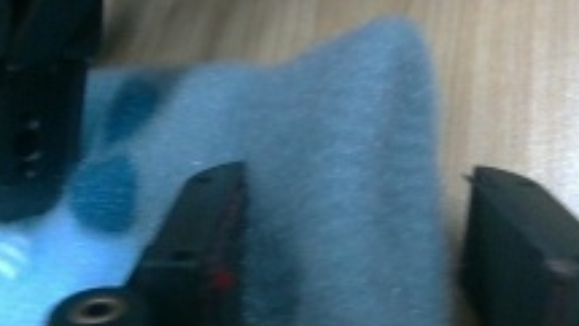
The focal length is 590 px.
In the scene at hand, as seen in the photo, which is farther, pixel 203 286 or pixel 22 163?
pixel 22 163

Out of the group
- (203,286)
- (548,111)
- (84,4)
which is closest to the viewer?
(203,286)

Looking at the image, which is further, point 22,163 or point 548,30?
point 548,30

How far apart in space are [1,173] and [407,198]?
0.065 metres

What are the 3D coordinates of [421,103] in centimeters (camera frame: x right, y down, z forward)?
(2.2, -1.0, 9.6)

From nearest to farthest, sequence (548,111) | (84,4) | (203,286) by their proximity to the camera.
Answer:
(203,286)
(84,4)
(548,111)

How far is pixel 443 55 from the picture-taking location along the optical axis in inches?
5.16

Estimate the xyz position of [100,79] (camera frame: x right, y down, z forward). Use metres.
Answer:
(-0.039, -0.017, 0.122)

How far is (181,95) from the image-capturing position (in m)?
0.113

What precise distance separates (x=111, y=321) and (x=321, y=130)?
0.043 m

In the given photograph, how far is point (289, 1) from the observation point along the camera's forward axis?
0.148 metres

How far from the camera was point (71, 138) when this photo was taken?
10.0cm

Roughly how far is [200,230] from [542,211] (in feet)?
0.151

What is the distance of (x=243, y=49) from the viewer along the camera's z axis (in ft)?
0.472

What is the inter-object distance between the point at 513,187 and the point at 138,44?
0.103 m

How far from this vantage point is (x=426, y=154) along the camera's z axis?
94 millimetres

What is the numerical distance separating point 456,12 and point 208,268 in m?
0.095

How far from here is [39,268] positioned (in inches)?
3.89

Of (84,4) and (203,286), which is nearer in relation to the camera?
(203,286)

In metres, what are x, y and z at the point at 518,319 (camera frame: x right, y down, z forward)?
(0.030, 0.020, 0.074)

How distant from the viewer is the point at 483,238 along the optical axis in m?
0.085

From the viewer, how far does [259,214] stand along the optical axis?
0.092 m

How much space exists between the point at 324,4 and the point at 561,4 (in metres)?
0.054
